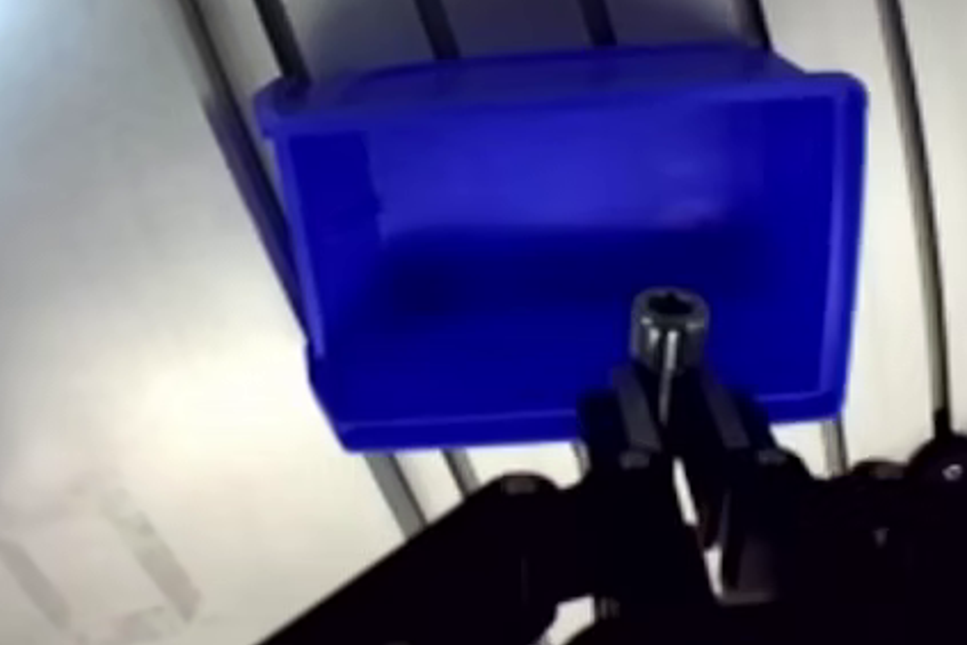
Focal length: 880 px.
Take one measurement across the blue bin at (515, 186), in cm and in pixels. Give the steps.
Physical size: about 16.7 cm
Edge pixels: (298, 266), (859, 222)
Size in pixels = sqrt((859 - 298)^2 + (266 - 222)^2) = 563 px
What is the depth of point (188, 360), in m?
0.318
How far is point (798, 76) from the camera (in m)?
0.213
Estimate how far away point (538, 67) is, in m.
0.252
